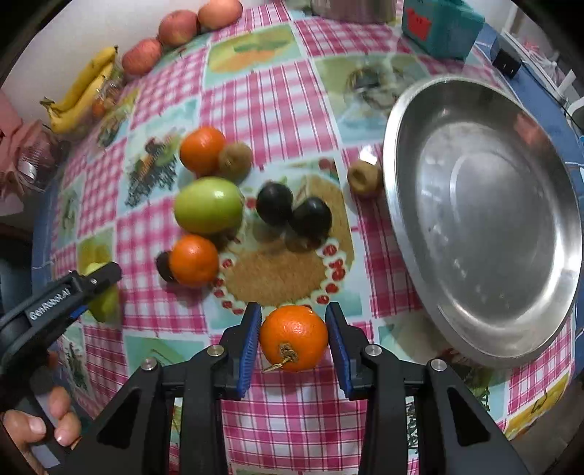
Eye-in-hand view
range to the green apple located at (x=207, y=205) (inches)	5
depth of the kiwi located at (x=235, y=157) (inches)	6
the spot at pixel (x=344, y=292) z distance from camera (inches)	6
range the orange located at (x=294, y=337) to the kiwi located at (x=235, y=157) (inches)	5
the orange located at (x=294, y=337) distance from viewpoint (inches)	4
